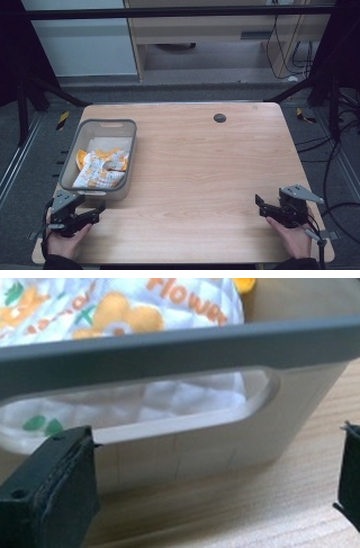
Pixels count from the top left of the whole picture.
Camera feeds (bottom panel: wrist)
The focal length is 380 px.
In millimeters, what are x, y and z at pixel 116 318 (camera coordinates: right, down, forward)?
(-20, -29, 118)

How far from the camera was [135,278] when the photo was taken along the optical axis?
0.390 ft

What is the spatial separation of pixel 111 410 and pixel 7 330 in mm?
60

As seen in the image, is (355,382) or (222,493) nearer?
(222,493)

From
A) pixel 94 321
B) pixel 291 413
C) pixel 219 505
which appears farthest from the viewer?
pixel 219 505

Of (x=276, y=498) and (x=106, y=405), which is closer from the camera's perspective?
(x=106, y=405)

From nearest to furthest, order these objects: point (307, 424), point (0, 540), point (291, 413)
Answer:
point (0, 540) → point (291, 413) → point (307, 424)

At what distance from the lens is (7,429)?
11.7cm

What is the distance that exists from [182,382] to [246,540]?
7.6 centimetres

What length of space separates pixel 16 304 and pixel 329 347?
136 mm

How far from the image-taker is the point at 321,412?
0.209 meters

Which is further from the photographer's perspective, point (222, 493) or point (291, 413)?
point (222, 493)

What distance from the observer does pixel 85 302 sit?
0.411ft

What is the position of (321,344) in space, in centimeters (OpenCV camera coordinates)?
(4.0, -1.9, 10.8)

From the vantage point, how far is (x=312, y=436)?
7.76 inches

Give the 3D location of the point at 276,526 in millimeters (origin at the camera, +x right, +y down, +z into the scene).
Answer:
(42, 49, 161)

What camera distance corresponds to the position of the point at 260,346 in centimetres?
10.2

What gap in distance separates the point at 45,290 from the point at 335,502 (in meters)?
0.161

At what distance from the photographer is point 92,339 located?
0.089 m

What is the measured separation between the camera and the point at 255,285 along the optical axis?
215 mm

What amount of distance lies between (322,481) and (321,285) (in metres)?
0.090

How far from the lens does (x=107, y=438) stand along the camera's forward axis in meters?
0.119

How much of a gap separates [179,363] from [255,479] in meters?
0.097
